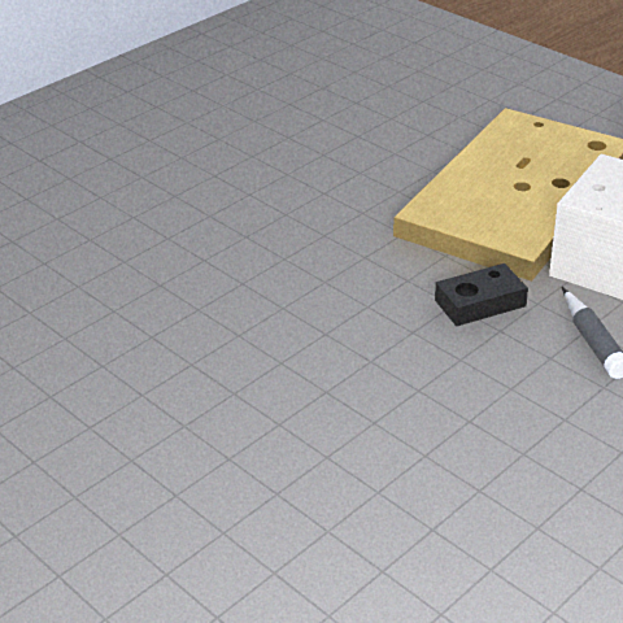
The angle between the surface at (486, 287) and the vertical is 89 deg.
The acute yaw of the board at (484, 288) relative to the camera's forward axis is 69 deg.
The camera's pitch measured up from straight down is 52 deg.
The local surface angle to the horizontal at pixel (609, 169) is 0 deg.
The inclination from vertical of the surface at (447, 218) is 90 deg.
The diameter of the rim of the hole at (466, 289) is 0.02m.
